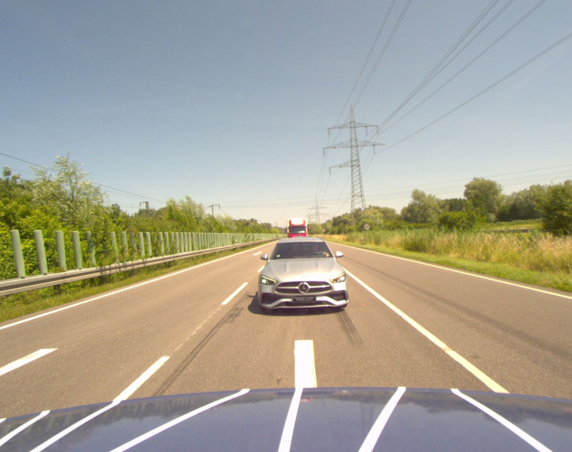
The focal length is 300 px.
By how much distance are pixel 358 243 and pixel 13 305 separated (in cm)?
3330

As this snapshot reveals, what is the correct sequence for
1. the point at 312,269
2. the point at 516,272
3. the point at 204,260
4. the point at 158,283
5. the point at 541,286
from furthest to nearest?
the point at 204,260 > the point at 158,283 > the point at 516,272 > the point at 541,286 > the point at 312,269

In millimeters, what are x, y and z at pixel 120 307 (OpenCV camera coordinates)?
(-4116, 2060, 7729)

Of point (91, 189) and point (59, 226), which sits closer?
point (59, 226)

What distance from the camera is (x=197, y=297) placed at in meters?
8.61

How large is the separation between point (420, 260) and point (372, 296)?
8937 millimetres

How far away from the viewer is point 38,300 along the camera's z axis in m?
8.40

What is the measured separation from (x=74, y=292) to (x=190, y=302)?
466 cm

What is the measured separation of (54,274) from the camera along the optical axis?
930cm

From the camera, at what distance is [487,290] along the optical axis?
7731mm

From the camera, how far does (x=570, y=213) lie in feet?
57.7

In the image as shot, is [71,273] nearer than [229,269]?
Yes

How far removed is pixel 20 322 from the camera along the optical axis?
270 inches

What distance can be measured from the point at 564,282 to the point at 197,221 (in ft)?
97.2

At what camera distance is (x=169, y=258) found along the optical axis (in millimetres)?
15692

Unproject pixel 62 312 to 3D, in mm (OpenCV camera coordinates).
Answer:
(-5373, 2104, 7504)

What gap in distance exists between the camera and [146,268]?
13.3 m

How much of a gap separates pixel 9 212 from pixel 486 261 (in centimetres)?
1846

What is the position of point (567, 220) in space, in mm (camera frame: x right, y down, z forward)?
(17180, -355, 17769)

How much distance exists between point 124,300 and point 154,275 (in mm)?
5325

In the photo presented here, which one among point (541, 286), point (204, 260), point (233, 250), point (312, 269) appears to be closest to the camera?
point (312, 269)

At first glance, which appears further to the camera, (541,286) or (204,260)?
(204,260)

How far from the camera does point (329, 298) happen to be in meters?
5.78
